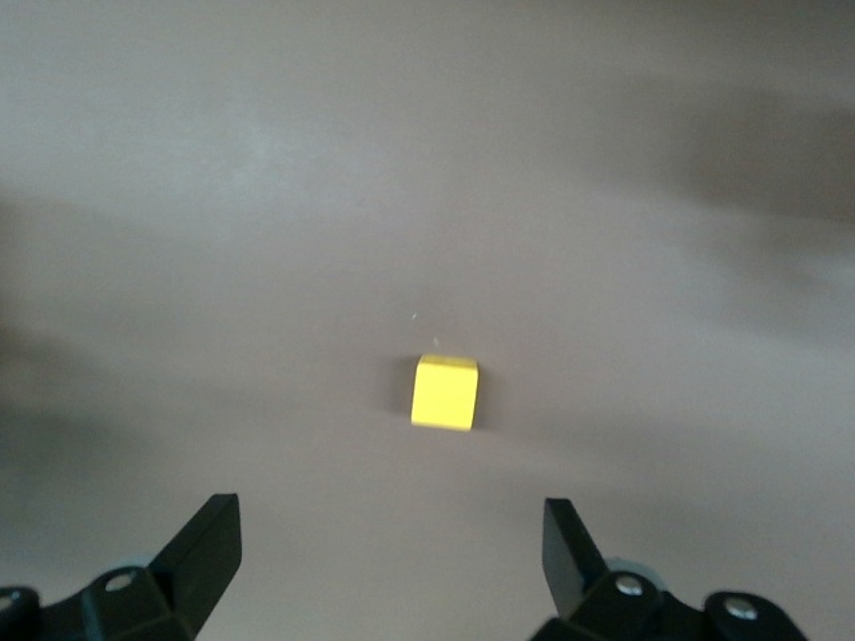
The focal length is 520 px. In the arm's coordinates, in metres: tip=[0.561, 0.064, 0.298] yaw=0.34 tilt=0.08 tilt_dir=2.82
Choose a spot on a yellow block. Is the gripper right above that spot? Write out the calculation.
Yellow block: at (446, 381)
Spot straight below the gripper: (435, 377)
Offset right in the image ~ 0.008 m
Offset up in the image ~ -0.003 m
Image right, in the arm's axes = (cos(yaw), sin(yaw)) = (cos(0.34), sin(0.34)) = (0.943, 0.333)
Image up, in the arm's axes = (-sin(yaw), cos(yaw)) = (-0.333, 0.943)
Move = offset right * image right + offset up * image up = 0.008 * (0.943, 0.333) + (-0.003) * (-0.333, 0.943) = (0.009, 0.000) m
New position = tip + move = (0.561, 0.064) + (0.009, 0.000) = (0.570, 0.064) m
Distance to move = sqrt(0.009**2 + 0.000**2) = 0.009 m
Lined up (within 0.02 m)? 0.009 < 0.02, so yes
